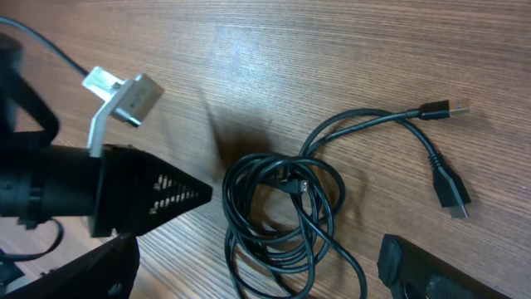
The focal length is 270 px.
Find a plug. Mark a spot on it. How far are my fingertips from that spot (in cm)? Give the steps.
Where the fingertips would meet: at (262, 247), depth ≈ 9.5 cm
Plug: at (450, 190), depth ≈ 20.6 cm
Ahead = object depth - fingertip depth = 20.6 - 9.5 = 11.1 cm
Right of the fingertips ≈ 14.5 cm
Down from the fingertips ≈ -0.3 cm
Distance = √(ahead² + right² + down²) = √(11.1² + 14.5² + (-0.3)²) = 18.3 cm
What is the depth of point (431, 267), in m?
0.070
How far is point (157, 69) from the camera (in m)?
0.365
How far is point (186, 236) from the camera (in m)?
0.336
